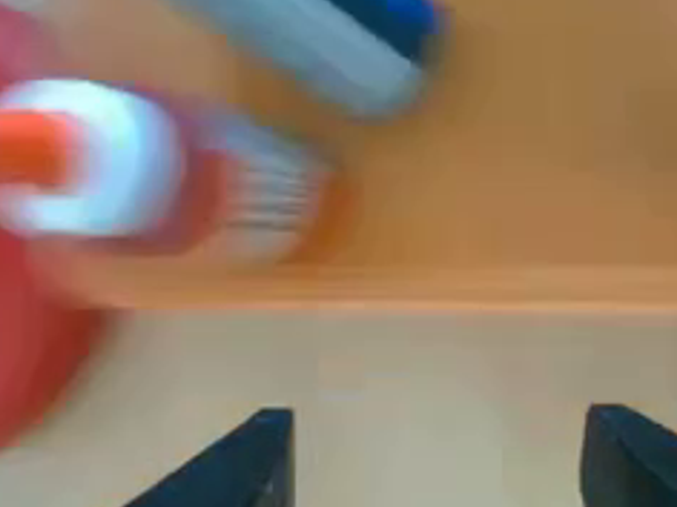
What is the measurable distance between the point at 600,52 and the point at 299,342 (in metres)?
0.106

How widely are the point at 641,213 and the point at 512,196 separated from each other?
31 millimetres

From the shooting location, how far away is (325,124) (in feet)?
0.819

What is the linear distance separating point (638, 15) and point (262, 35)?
91mm

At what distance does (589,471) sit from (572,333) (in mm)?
125

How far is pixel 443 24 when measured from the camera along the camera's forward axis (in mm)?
239

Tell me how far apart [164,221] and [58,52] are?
5.03 inches

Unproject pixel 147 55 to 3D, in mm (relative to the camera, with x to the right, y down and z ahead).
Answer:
(-56, -57, 271)

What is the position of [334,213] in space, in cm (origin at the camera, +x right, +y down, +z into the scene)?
(-0.1, -1.0, 24.6)

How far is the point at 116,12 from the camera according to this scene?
0.276 m

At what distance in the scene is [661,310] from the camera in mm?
218

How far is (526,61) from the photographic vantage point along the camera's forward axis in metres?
0.232

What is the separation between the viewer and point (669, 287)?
0.711 ft

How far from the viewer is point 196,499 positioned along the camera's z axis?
0.254 feet

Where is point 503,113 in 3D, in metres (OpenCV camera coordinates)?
(0.041, -0.035, 0.233)

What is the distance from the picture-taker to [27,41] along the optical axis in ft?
0.880

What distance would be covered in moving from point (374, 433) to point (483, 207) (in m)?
0.065

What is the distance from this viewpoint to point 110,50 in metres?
0.276
